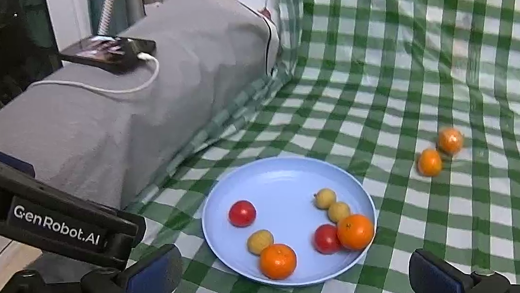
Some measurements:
For my lab report, what is the width of the orange fruit located at (278, 258)? Round it. -> 4 centimetres wide.
I'd like to know the distance between the green checked cloth located at (517, 24) and the plate located at (281, 186). Round it. -> Just about 56 centimetres.
What's the depth to the plate? Round it. -> 46 centimetres or so.
